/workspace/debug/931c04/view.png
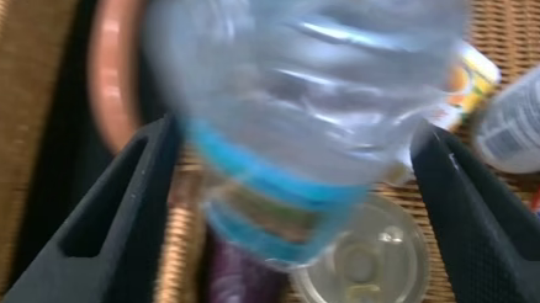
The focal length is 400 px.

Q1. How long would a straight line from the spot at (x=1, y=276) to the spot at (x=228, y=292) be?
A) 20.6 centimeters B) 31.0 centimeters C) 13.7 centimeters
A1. C

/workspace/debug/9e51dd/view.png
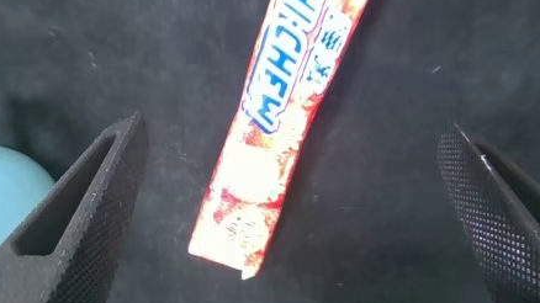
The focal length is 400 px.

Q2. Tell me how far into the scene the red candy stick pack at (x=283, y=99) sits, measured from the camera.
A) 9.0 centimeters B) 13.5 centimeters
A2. B

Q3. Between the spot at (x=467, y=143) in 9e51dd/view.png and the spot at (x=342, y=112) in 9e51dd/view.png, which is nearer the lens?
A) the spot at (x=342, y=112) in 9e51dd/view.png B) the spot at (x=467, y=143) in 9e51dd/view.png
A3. B

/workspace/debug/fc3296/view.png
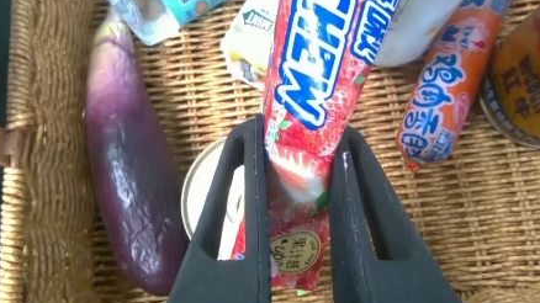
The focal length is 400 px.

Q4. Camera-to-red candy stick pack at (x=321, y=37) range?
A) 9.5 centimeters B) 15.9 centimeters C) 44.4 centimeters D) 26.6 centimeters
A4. A

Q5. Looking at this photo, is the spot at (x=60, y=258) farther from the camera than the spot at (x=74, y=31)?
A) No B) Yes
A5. A

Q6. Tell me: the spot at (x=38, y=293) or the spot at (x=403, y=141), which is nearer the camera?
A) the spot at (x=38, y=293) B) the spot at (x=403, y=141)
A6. A

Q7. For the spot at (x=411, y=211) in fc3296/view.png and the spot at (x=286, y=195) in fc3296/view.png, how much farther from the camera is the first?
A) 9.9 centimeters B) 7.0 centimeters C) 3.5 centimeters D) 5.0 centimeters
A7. A

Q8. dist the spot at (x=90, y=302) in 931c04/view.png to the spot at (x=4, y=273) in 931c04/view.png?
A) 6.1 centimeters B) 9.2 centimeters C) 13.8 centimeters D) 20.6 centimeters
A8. D

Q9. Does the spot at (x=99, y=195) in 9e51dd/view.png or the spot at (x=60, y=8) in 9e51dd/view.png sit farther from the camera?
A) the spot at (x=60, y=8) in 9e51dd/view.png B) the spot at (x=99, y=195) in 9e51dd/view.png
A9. A

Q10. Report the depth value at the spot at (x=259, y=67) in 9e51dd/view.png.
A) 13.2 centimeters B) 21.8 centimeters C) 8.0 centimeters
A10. A

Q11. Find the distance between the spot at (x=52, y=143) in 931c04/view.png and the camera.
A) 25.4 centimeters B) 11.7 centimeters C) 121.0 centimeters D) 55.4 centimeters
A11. A

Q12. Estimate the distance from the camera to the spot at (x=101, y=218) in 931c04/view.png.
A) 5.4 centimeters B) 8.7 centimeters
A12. B

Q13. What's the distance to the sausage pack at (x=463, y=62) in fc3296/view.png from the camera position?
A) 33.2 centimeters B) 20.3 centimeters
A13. B

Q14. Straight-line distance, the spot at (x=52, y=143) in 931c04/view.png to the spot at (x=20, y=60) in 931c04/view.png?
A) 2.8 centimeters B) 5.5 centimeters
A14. B

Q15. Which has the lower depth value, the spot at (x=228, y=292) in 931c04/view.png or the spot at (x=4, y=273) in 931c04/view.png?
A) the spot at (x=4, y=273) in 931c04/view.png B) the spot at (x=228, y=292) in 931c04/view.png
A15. B

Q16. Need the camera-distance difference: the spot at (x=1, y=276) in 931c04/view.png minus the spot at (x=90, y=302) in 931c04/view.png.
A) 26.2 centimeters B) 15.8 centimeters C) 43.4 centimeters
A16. B

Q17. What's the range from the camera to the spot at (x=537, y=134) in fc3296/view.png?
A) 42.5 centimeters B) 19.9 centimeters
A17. B

